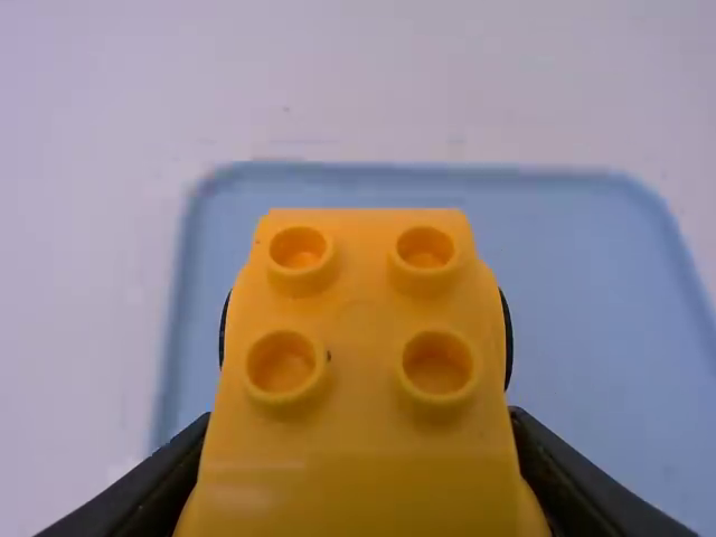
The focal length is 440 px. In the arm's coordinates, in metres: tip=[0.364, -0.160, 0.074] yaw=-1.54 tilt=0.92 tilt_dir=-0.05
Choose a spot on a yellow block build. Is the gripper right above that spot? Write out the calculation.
Yellow block build: pixel (355, 376)
Spot straight below the gripper: (362, 434)
Offset right in the image ≈ -0.004 m
Offset up in the image ≈ 0.005 m
Image right, in the arm's axes = (cos(yaw), sin(yaw)) = (cos(-1.54), sin(-1.54)) = (0.031, -1.000)
Image up, in the arm's axes = (-sin(yaw), cos(yaw)) = (1.000, 0.031)
Move = offset right · image right + offset up · image up = -0.004 · (0.031, -1.000) + 0.005 · (1.000, 0.031) = (0.005, 0.004) m
Goal = tip + move = (0.364, -0.160) + (0.005, 0.004) = (0.369, -0.156) m
Length of the move = √(0.005² + 0.004²) = 0.006 m
Lined up (within 0.02 m)? 0.006 < 0.02, so yes
